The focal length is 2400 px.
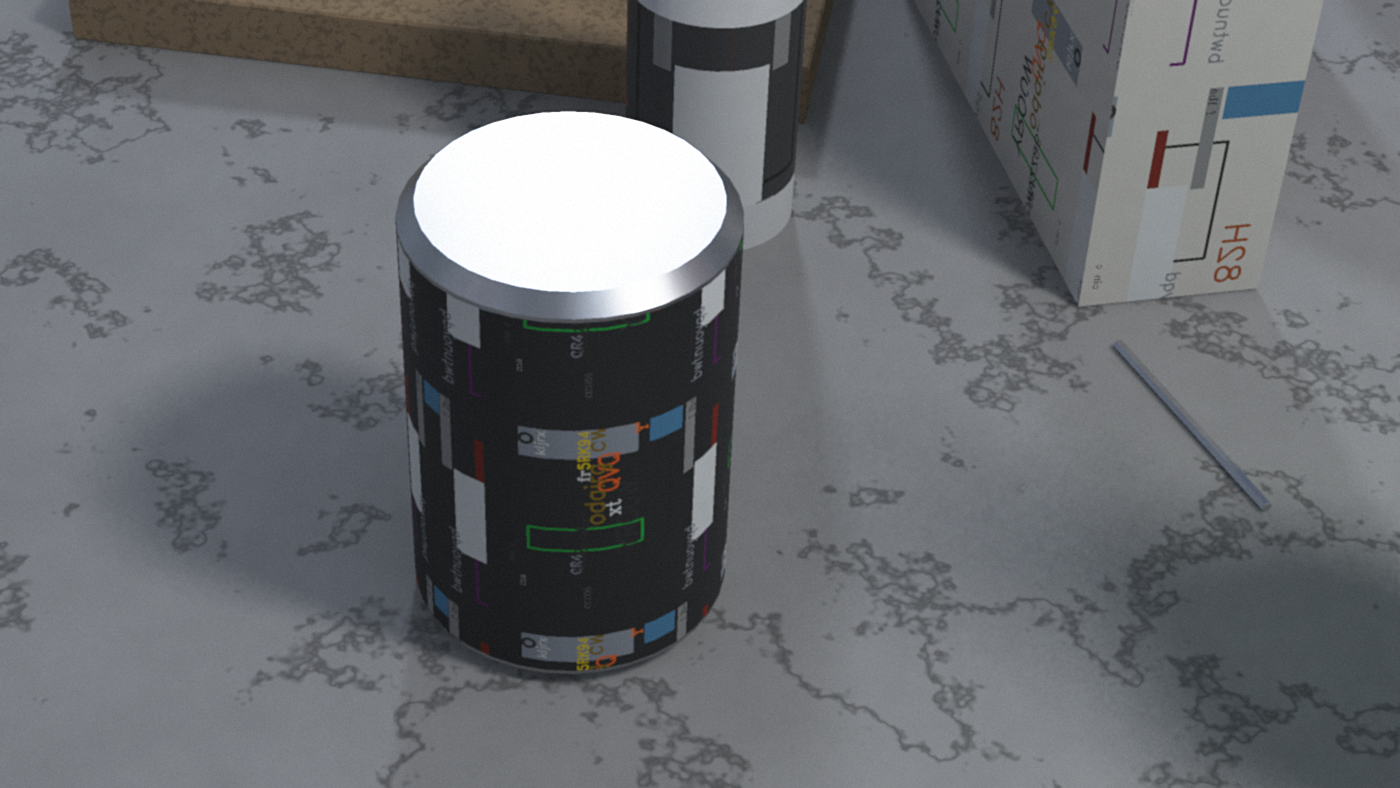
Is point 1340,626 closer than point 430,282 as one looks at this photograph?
No

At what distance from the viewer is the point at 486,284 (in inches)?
19.10

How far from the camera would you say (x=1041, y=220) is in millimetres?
689

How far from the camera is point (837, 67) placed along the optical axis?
2.495 ft

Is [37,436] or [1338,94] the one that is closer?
[37,436]

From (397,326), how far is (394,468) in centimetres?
5.8

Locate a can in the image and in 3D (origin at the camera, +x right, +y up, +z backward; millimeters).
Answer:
(569,387), at (-27, 1, -493)

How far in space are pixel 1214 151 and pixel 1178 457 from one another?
3.36 inches

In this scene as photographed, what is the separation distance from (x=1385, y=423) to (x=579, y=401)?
0.810 ft

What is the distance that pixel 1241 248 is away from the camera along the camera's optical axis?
665mm

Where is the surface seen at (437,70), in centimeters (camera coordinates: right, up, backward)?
(-8.1, 10.0, -74.3)

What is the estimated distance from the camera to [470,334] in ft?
1.61

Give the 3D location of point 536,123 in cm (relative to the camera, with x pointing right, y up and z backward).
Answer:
(-3.6, 6.0, -53.0)

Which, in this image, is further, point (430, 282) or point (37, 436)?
point (37, 436)

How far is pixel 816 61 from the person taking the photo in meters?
0.75

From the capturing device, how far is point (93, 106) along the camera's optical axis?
72.8 centimetres

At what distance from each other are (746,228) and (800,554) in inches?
4.99

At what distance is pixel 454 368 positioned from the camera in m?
0.50
